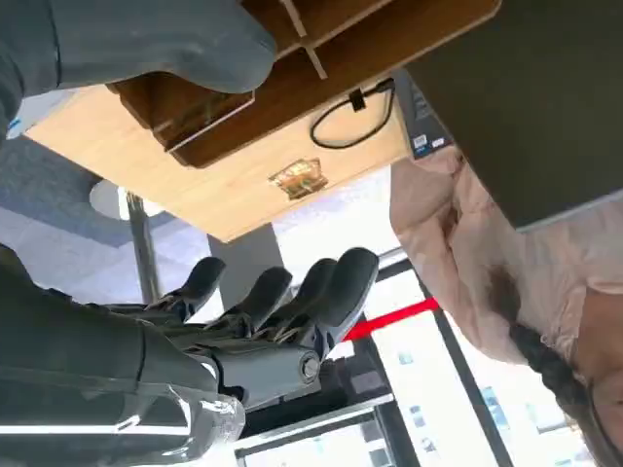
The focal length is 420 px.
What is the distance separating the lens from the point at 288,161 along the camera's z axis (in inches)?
20.96

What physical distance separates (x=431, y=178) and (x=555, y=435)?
2.932 meters

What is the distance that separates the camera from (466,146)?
0.267 meters

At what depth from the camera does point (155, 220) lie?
1.850m

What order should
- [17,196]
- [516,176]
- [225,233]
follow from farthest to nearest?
[17,196], [225,233], [516,176]

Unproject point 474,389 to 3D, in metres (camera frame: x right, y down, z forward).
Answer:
(1.168, 1.129, 3.132)

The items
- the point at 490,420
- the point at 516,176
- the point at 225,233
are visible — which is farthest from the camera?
the point at 490,420

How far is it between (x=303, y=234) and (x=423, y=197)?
1690mm

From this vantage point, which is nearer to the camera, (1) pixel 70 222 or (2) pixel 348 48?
(2) pixel 348 48

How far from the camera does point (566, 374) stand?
696mm

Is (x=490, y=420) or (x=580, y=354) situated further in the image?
(x=490, y=420)

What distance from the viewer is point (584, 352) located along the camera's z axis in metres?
0.686

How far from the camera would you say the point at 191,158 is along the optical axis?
25.8 cm

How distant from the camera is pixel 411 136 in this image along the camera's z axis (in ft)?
1.806

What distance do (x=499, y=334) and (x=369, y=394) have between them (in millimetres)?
371

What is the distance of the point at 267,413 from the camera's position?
3.272 feet

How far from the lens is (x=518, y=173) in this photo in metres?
0.241

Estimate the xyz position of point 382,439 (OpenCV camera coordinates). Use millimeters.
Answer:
(528, 1562, 3228)

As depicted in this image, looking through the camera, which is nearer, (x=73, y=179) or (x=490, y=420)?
(x=73, y=179)

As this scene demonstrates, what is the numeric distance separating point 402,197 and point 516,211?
25.72 inches

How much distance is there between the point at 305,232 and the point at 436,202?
166.8 centimetres

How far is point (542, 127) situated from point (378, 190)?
209.1 centimetres

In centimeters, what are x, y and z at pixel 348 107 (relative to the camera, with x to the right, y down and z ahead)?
(4.1, -14.1, 47.7)
